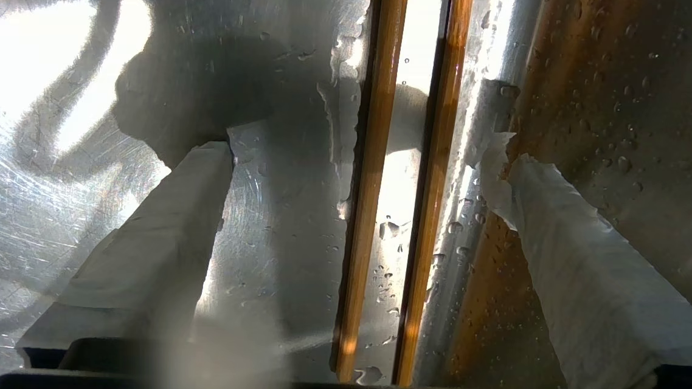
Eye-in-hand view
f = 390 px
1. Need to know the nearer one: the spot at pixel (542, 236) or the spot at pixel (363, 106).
Between the spot at pixel (542, 236) and the spot at pixel (363, 106), the one that comes first in depth is the spot at pixel (542, 236).
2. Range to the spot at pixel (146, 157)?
Seen from the camera, the spot at pixel (146, 157) lies at a depth of 11.7 cm.
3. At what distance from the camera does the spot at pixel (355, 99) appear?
The depth of the spot at pixel (355, 99) is 12.8 cm.
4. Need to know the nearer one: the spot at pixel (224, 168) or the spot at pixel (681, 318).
Of the spot at pixel (224, 168) and the spot at pixel (681, 318), the camera is closer to the spot at pixel (681, 318).
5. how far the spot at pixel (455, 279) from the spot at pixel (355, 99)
A string stretched from the spot at pixel (455, 279) to the spot at pixel (355, 99) would measure 9.7 cm.
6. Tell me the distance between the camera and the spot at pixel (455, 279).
By my estimate, the spot at pixel (455, 279) is 17.7 cm from the camera.
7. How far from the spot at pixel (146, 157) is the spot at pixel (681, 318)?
The direct distance between the spot at pixel (681, 318) and the spot at pixel (146, 157) works out to 13.4 cm.
